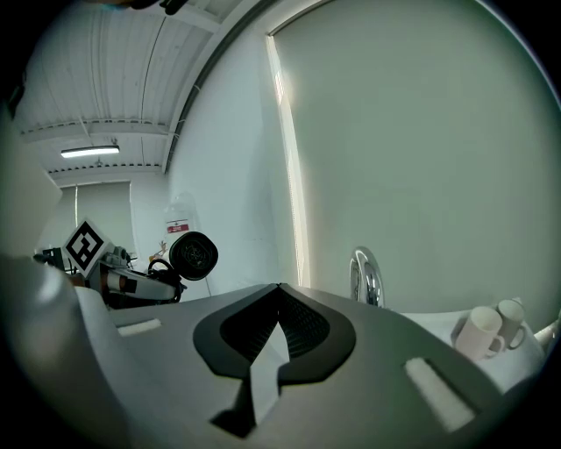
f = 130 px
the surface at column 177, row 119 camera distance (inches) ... 53.5
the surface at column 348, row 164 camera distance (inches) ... 15.2
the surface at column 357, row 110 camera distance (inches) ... 13.1
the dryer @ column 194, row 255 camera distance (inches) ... 6.3
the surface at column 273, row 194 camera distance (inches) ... 17.2
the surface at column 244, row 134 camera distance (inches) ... 19.7
